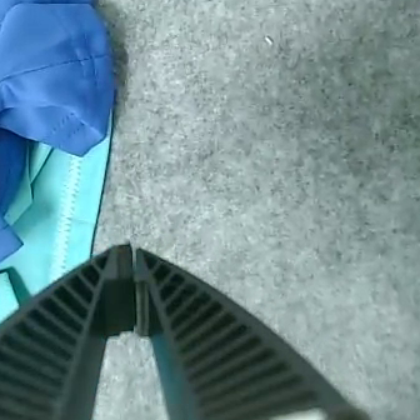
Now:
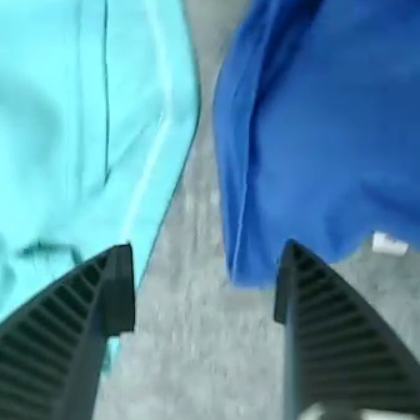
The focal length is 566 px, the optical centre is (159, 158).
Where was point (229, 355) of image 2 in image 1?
hidden
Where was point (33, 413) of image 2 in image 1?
on the gripper
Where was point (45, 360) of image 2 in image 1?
on the gripper
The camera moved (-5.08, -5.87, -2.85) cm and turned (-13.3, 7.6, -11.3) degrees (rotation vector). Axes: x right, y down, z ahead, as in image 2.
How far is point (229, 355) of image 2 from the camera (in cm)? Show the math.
Match in image 1: hidden, so can't triangulate
Depth by eye ≈ 26.0 cm
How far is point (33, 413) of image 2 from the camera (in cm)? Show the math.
Match in image 1: it moves with the camera, so can't triangulate
Depth by eye ≈ 8.3 cm
